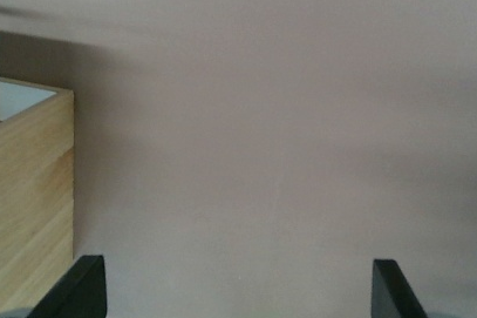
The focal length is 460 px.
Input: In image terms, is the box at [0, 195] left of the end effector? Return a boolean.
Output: true
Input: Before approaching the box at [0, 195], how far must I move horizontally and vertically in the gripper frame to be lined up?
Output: The in-plane displacement from the gripper axis to the box at [0, 195] amounts to 25.3 cm left and 6.3 cm down.
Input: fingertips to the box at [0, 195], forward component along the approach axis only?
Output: The approach-axis offset between the TCP and the box at [0, 195] is 27.5 cm.
